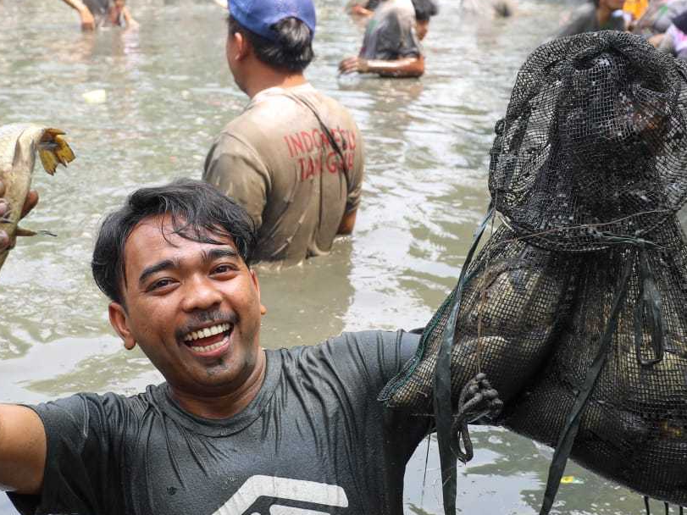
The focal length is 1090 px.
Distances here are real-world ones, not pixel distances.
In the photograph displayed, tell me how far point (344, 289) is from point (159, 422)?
2.56 meters

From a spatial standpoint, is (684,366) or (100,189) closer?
(684,366)

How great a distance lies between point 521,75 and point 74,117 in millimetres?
6741

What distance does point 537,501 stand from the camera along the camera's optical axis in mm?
3541

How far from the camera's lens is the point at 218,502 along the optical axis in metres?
2.56

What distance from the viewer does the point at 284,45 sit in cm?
440

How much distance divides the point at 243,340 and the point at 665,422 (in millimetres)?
982

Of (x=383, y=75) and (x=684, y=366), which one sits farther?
(x=383, y=75)

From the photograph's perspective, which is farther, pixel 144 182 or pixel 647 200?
pixel 144 182

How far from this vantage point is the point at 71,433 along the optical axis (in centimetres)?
258

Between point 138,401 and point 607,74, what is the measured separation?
142 centimetres

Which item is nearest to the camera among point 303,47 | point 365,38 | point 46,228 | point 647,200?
point 647,200

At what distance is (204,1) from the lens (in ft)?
50.5

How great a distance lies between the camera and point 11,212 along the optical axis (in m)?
2.16

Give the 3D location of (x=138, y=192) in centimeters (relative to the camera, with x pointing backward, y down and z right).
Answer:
(-264, -16, -50)

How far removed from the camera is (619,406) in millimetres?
2084

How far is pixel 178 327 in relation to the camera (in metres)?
2.51

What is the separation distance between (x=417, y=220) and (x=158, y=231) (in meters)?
3.77

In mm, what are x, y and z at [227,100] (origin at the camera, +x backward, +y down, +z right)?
(-9114, -1320, -975)

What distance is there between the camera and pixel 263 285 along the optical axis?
195 inches

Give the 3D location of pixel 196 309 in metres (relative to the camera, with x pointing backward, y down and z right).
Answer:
(-2.51, 0.12, -0.34)

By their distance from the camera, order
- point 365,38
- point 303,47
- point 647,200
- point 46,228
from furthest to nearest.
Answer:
point 365,38
point 46,228
point 303,47
point 647,200

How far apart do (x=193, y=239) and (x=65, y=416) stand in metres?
0.52
